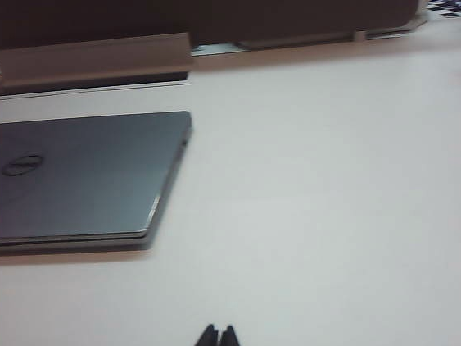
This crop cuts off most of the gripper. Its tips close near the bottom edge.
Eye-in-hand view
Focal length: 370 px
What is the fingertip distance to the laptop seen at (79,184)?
Around 12.2 inches
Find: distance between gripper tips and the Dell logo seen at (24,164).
Around 15.3 inches
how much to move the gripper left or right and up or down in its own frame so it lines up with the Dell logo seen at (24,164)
Left by 9.5 inches, down by 3.8 inches
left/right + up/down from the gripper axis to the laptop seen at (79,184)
Left by 6.5 inches, down by 3.8 inches
